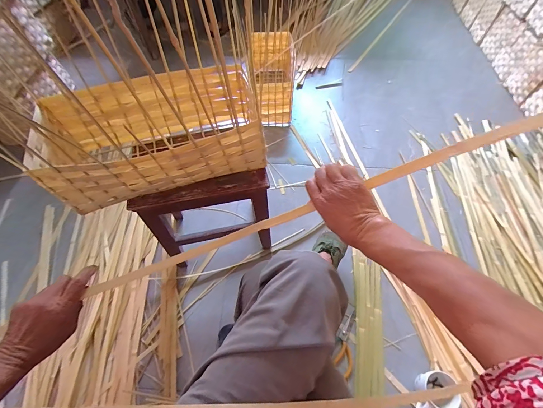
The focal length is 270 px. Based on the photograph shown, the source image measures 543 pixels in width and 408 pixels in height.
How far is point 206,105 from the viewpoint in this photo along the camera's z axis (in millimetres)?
673

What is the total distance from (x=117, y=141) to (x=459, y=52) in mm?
1843

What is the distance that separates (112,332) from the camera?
813 millimetres

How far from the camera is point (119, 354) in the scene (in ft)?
2.542

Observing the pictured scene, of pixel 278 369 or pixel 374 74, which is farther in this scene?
pixel 374 74

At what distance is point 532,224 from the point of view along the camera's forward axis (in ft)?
3.052

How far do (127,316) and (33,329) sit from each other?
19.34 inches

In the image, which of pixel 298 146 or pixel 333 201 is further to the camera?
pixel 298 146

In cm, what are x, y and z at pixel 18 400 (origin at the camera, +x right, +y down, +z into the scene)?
(-68.1, 52.9, 72.6)

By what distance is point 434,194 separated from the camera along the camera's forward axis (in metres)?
1.038

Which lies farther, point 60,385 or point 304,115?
point 304,115

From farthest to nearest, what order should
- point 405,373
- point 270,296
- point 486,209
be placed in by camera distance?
point 486,209 > point 405,373 > point 270,296

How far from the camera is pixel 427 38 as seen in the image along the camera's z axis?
5.459 feet

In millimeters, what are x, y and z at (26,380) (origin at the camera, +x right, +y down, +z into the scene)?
(-672, 484, 739)

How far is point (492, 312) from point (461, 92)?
1.427 m

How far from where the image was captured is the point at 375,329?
0.797 meters

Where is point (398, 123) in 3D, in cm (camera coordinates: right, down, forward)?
(58.0, -36.5, 122.9)

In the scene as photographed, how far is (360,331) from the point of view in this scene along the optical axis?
789mm

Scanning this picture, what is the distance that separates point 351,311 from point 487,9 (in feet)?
6.285

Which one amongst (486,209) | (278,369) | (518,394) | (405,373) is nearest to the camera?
(518,394)

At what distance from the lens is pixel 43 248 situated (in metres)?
1.012

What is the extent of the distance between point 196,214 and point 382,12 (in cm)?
191.7

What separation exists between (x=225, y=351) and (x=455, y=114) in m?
1.402
